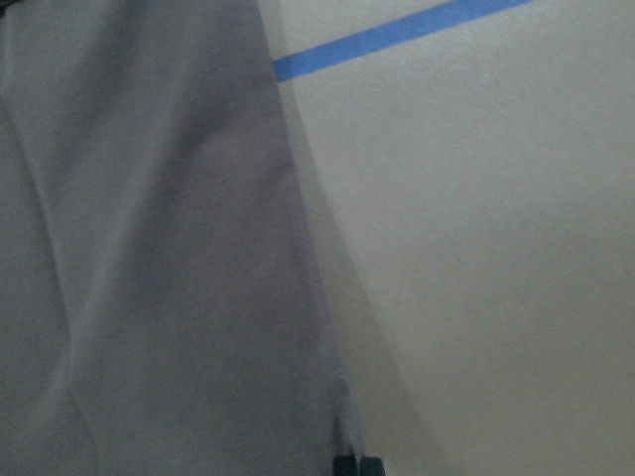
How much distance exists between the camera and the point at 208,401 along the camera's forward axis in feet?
0.596

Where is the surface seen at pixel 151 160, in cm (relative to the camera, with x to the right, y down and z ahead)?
(-7.1, -3.2, 19.4)

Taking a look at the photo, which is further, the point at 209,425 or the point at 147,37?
the point at 147,37

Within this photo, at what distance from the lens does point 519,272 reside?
160mm

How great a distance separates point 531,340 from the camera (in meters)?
0.157

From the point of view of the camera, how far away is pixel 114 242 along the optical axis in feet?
0.640

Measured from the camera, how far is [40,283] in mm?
208

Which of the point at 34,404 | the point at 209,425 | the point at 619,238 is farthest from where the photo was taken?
the point at 34,404

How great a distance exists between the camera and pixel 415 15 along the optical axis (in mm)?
178

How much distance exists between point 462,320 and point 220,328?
0.307 feet

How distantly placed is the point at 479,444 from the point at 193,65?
18.3 cm

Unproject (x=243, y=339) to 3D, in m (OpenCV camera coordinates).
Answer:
(-0.030, 0.041, 0.181)

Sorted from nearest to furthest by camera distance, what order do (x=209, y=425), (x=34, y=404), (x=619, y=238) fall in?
(x=619, y=238), (x=209, y=425), (x=34, y=404)

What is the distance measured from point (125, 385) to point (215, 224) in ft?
0.251

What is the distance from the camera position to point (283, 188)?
0.607 ft

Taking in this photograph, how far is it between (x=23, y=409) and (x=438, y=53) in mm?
232

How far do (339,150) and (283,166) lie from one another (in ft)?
0.079

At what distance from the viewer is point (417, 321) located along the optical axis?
16.7cm

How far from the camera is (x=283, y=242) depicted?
18.3 centimetres

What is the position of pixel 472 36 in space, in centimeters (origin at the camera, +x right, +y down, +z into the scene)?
(5.8, -7.5, 17.2)

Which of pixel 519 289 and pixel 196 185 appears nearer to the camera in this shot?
pixel 519 289

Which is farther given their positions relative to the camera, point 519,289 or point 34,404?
point 34,404

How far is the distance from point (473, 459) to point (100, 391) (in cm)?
14.9
